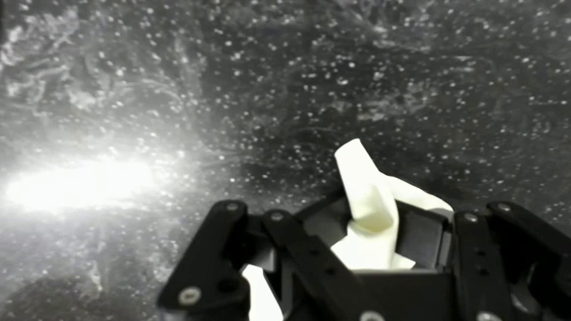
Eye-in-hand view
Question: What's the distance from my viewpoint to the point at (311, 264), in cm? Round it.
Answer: 9 cm

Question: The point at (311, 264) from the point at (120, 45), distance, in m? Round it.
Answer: 0.11 m

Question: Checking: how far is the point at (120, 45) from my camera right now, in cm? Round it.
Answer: 13 cm

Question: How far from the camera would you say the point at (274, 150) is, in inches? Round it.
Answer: 6 in

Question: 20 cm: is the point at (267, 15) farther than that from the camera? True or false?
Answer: False

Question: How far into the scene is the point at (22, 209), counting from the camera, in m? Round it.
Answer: 0.17 m

